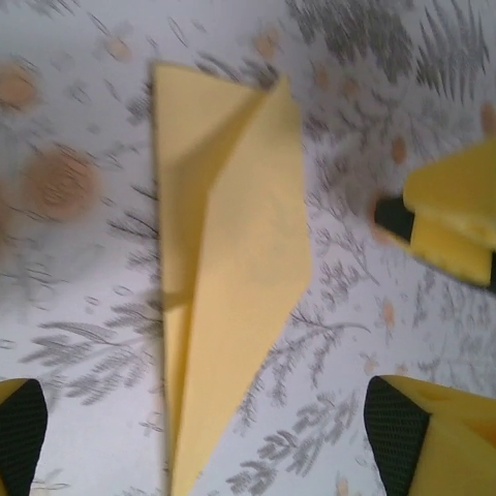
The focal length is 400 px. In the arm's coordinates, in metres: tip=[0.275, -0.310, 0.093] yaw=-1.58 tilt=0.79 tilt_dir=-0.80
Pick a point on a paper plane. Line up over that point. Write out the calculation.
Paper plane: pixel (226, 259)
Spot straight below the gripper: (86, 349)
Gap right in the picture ≈ 0.070 m
Gap up in the picture ≈ 0.036 m
Picture right, in the arm's axes = (cos(yaw), sin(yaw)) = (cos(-1.58), sin(-1.58)) = (-0.009, -1.000)
Picture up, in the arm's axes = (-sin(yaw), cos(yaw)) = (1.000, -0.009)
Move = gap right × picture right + gap up × picture up = 0.070 × (-0.009, -1.000) + 0.036 × (1.000, -0.009) = (0.035, -0.070) m
New position = tip + move = (0.275, -0.310) + (0.035, -0.070) = (0.310, -0.380) m
Length of the move = √(0.035² + (-0.070)²) = 0.078 m
Lined up before the move (within 0.02 m)? 0.078 ≥ 0.02, so no
